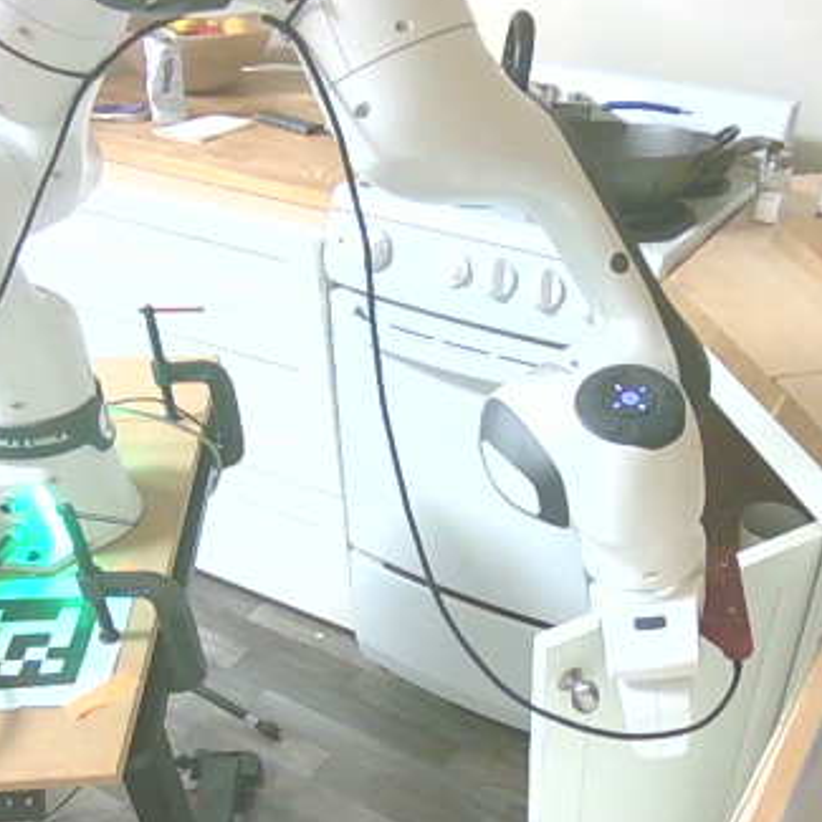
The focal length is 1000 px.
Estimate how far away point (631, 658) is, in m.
0.660
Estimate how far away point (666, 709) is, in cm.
67.7
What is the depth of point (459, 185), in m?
0.620
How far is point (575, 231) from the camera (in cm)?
68.1
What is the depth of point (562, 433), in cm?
63.3
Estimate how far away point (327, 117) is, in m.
0.605
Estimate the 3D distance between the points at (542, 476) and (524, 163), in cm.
19.9
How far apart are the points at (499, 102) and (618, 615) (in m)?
0.335
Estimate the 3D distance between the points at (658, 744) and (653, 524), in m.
0.168
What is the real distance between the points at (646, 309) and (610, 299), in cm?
2.6
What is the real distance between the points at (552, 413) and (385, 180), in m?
0.176
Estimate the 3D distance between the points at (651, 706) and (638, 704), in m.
0.009
